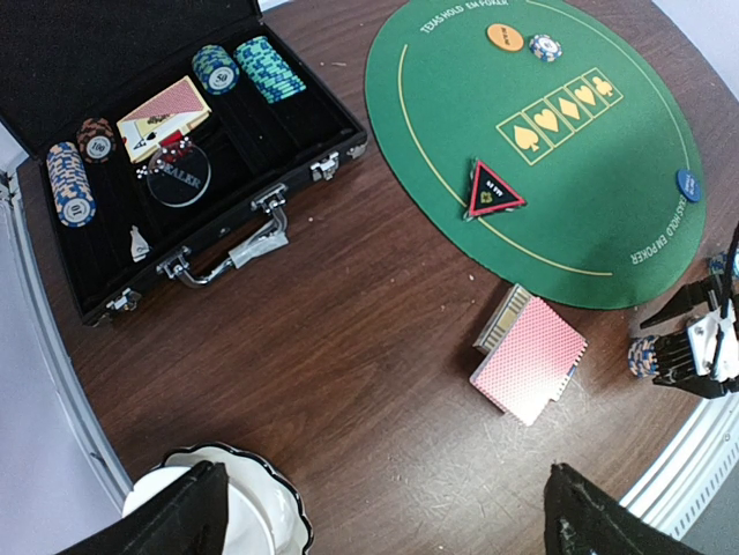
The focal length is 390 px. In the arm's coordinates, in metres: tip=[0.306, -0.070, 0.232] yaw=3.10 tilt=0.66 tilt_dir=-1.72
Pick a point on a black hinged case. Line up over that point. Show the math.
Black hinged case: at (81, 58)
Spot straight below the gripper: (361, 415)
Gap right in the picture ≈ -0.291 m
Gap up in the picture ≈ 0.309 m
Picture right, in the arm's axes = (cos(yaw), sin(yaw)) = (cos(3.10), sin(3.10)) = (-0.999, 0.042)
Picture up, in the arm's axes = (-sin(yaw), cos(yaw)) = (-0.042, -0.999)
Move = gap right × picture right + gap up × picture up = -0.291 × (-0.999, 0.042) + 0.309 × (-0.042, -0.999) = (0.278, -0.321) m
Target = tip + move = (0.306, -0.070) + (0.278, -0.321) = (0.584, -0.391) m
Distance to move = √(0.278² + (-0.321)²) = 0.425 m
Lined up before moving (within 0.02 m)? 0.425 ≥ 0.02, so no
